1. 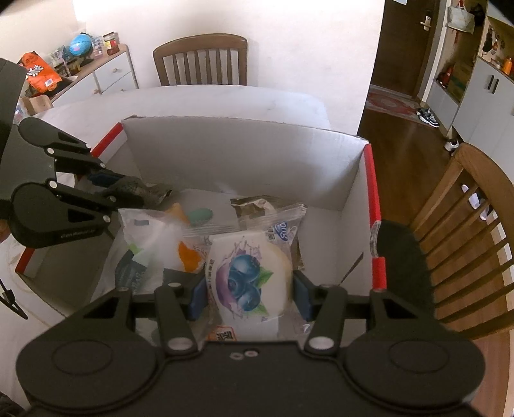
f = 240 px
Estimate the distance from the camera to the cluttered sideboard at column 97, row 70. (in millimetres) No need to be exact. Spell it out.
Seven hundred eleven millimetres.
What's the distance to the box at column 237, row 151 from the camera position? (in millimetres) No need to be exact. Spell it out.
Two hundred thirty-one millimetres.
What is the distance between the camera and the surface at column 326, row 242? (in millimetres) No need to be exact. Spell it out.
Two hundred forty-eight millimetres.
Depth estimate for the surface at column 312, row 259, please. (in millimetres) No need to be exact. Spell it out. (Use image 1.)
Two hundred thirty-nine millimetres.
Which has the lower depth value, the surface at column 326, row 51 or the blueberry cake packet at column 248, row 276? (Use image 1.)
The blueberry cake packet at column 248, row 276.
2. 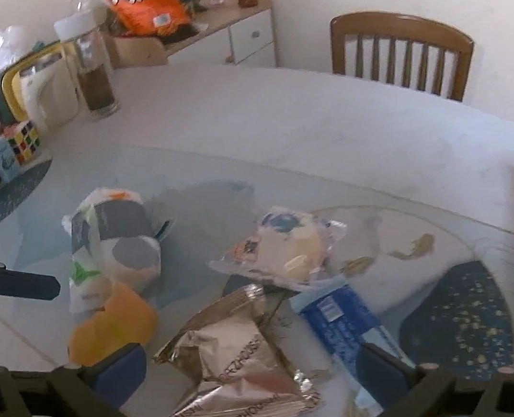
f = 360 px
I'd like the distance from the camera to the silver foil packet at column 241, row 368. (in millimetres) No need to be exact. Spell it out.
One hundred eighty millimetres.
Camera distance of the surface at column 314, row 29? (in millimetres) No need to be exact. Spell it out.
One thousand forty-five millimetres.
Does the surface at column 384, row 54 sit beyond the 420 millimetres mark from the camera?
Yes.
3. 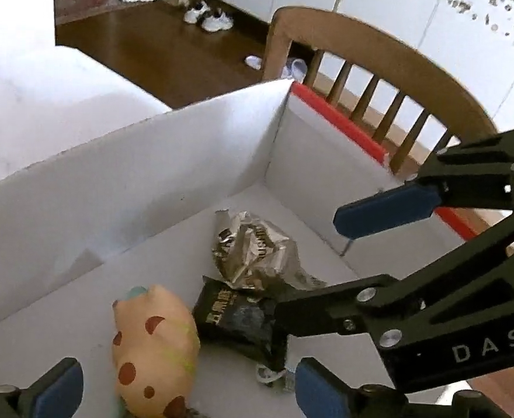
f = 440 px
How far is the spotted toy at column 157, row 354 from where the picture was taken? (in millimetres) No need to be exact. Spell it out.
Two hundred fourteen millimetres.
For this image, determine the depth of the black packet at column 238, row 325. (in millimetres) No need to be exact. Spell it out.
Two hundred sixty-four millimetres.
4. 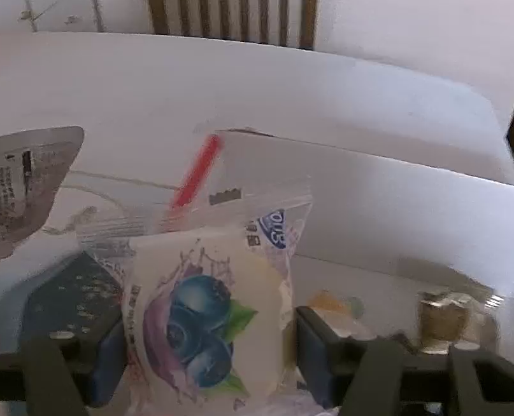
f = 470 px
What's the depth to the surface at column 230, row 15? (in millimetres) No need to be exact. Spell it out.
One thousand one hundred eight millimetres.
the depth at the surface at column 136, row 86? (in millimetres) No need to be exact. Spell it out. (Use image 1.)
One thousand eighteen millimetres.
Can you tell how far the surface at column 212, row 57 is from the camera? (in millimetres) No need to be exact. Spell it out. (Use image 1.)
Eight hundred sixty millimetres.
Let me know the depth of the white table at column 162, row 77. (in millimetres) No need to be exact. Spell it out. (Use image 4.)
Five hundred twenty-eight millimetres.
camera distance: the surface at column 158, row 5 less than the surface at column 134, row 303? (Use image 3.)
No.
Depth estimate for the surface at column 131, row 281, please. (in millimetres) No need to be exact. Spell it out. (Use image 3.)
Two hundred ninety-nine millimetres.
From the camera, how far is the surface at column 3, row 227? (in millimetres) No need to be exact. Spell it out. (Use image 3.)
Two hundred seven millimetres.
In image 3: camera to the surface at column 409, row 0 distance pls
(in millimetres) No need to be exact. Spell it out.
One thousand five hundred fifty-one millimetres.
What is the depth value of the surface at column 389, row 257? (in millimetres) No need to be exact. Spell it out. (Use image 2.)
Two hundred sixty-nine millimetres.
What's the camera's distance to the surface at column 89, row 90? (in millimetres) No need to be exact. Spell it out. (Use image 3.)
Four hundred forty millimetres.
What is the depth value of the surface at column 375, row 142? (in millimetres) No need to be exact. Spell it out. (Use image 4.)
Four hundred forty-nine millimetres.
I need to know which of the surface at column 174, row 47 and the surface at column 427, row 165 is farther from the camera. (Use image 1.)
The surface at column 427, row 165.
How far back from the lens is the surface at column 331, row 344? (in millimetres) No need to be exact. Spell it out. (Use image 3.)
Three hundred six millimetres.
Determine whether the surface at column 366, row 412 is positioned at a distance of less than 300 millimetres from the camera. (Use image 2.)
Yes.
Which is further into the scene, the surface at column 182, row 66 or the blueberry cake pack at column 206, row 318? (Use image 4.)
The surface at column 182, row 66.
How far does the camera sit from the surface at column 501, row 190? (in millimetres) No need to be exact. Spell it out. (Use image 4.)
Two hundred sixty-three millimetres.
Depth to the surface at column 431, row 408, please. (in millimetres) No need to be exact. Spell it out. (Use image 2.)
Sixty-two millimetres.
